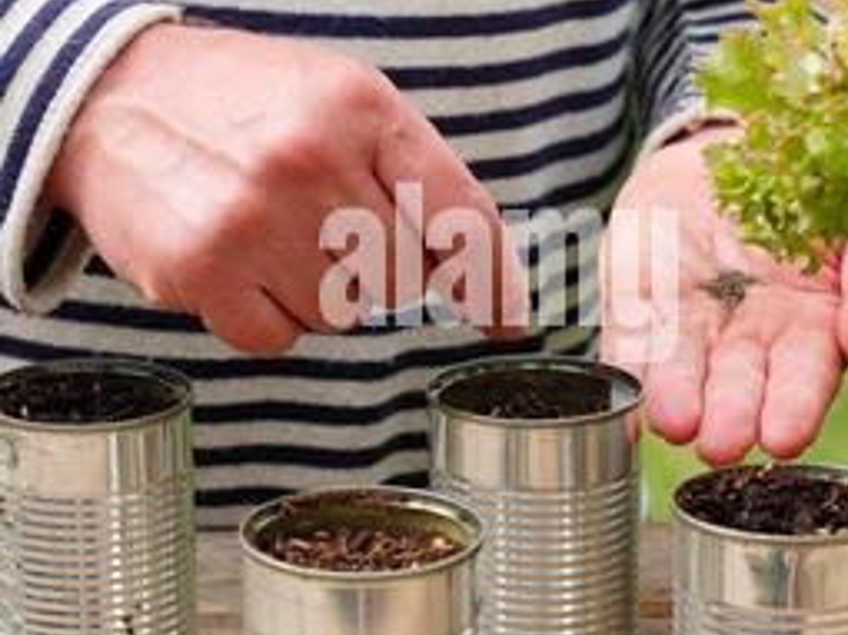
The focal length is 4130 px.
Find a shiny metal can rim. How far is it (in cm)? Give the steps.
Position in the image: (370, 497)
Edges: (241, 536), (483, 526)
Size in the image = √((483 − 241)² + (536 − 526)²) = 242 px
Physical size ≈ 7.5 cm
Depth = focal length × physical size ÷ size in the image = 4130 × 7.5 ÷ 242 = 128.0 cm
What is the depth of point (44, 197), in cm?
138.1
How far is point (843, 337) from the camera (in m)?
1.449
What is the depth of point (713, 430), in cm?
140.6
